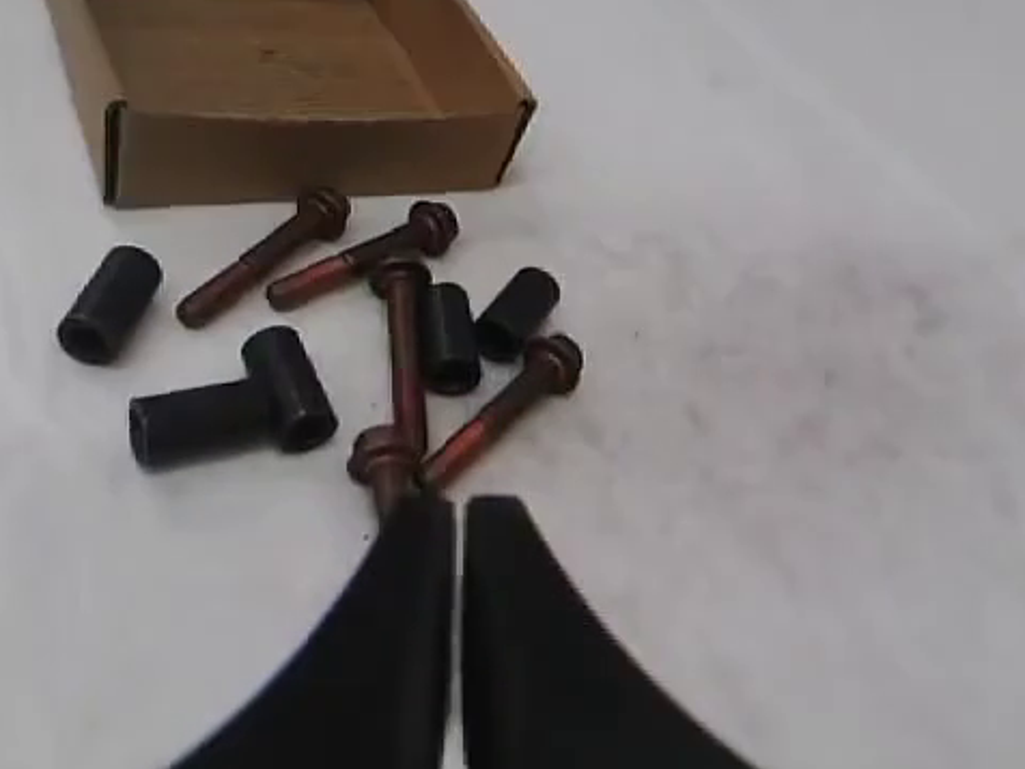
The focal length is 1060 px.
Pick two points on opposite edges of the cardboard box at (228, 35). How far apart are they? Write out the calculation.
True size ≈ 15.5 cm
Edge pixels: (61, 44), (478, 23)
Size in pixels = √((478 − 61)² + (44 − 23)²) = 418 px
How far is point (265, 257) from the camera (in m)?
0.335
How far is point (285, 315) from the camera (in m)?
0.330
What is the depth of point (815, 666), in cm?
28.5
